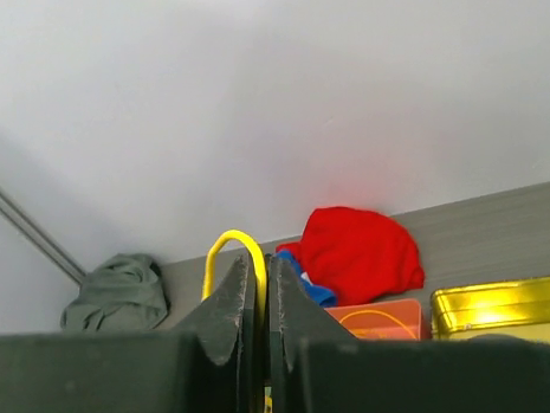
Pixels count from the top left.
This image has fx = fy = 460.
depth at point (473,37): 58.3 centimeters
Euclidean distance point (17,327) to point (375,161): 75.4 centimeters
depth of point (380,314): 62.2 centimeters
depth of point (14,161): 85.8 centimeters
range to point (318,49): 62.6 centimeters
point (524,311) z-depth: 57.1 centimeters
